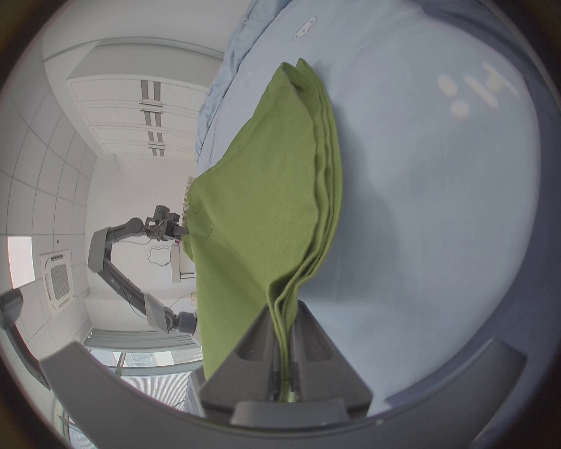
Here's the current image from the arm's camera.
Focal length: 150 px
Checking: how far is pixel (188, 304) from my camera right now in metres?
3.16m
camera to pixel (171, 172) distance pls
(in metres)
2.47m
Is pixel (272, 236) more than 0.3m from where the picture was taken?
no
Give the 3D distance separating pixel (272, 236) and pixel (141, 184). (in metres)
3.44m
Guess how far pixel (184, 295) is from the lens. (in metres)
3.10m
Which of pixel (221, 110) and pixel (141, 184) is at the greater distance from the camera?
pixel (141, 184)
Kindly provide the distance between pixel (171, 172) and pixel (221, 110). (in metres)
2.76m
